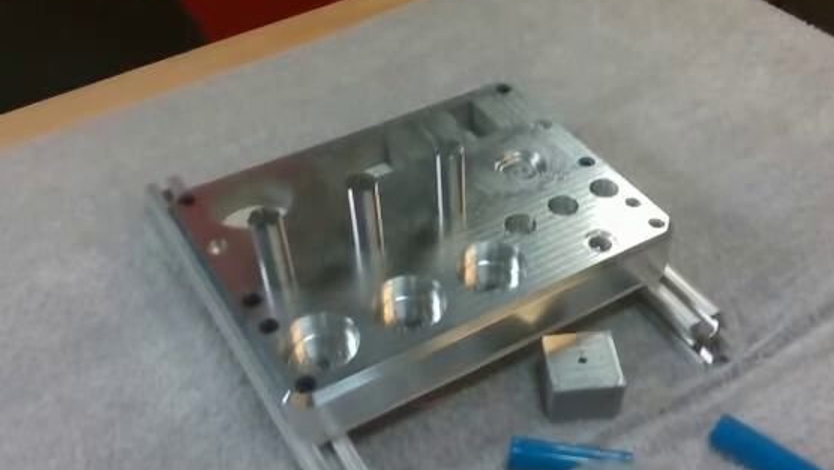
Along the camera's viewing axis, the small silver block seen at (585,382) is 491 millimetres out.
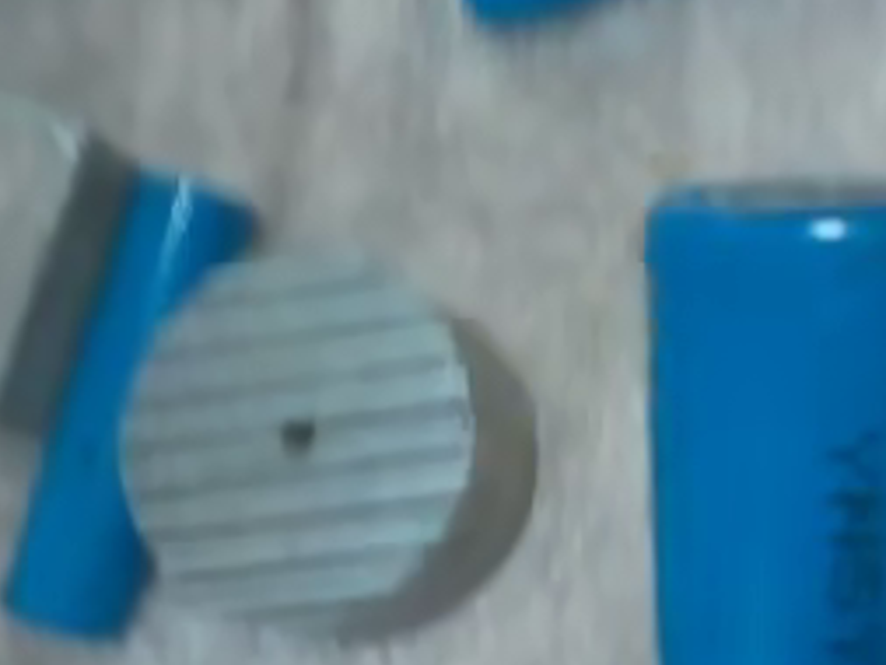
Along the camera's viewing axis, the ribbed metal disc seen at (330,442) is 280 millimetres out.
